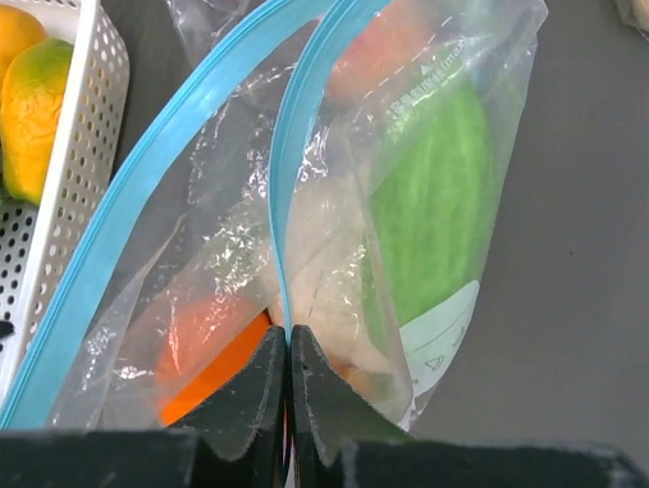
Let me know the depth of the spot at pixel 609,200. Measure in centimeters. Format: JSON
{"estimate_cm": 31.2}
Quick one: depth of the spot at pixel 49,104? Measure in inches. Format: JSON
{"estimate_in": 11.9}
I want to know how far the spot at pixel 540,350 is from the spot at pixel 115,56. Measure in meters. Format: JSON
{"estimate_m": 0.332}
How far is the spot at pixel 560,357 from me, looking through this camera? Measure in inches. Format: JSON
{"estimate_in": 12.0}
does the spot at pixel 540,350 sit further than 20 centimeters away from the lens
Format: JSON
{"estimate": true}
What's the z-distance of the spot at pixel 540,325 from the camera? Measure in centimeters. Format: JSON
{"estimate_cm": 30.8}
